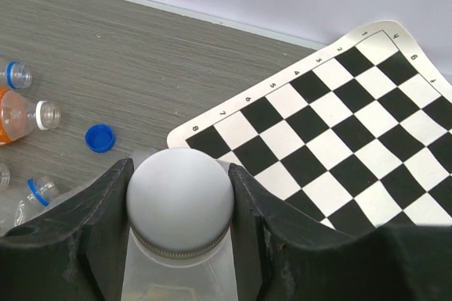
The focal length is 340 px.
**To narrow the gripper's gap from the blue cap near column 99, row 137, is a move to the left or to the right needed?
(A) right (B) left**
B

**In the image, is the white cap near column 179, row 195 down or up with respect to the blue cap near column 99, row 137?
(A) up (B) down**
B

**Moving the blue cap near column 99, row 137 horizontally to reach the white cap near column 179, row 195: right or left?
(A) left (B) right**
B

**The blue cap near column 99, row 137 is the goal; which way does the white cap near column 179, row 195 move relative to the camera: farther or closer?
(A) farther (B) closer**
A

